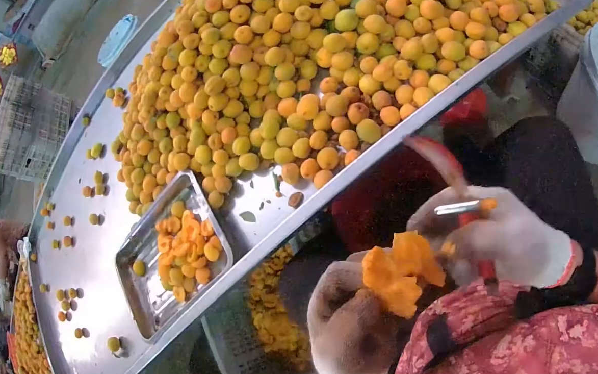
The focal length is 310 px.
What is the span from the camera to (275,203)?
58.0 centimetres

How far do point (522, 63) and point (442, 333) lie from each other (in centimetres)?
86.5

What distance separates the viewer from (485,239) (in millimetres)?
184

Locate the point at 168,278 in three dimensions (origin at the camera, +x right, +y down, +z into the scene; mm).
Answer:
(-298, 190, 633)

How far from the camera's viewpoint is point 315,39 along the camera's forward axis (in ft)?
1.90

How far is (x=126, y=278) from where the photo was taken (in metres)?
0.71

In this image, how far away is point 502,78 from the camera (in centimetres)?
79.7

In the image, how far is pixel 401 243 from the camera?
0.698 ft

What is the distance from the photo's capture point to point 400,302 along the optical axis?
209 millimetres

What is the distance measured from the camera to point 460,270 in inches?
9.52

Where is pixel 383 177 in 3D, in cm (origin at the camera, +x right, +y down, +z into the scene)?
(18.1, -2.2, 65.7)

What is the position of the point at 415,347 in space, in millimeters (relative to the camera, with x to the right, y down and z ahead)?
(152, 218, 362)

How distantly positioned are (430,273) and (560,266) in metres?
0.12

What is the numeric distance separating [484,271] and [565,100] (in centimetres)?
79.1

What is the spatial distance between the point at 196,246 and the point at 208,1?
49.2cm

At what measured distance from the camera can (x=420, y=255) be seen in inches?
8.39
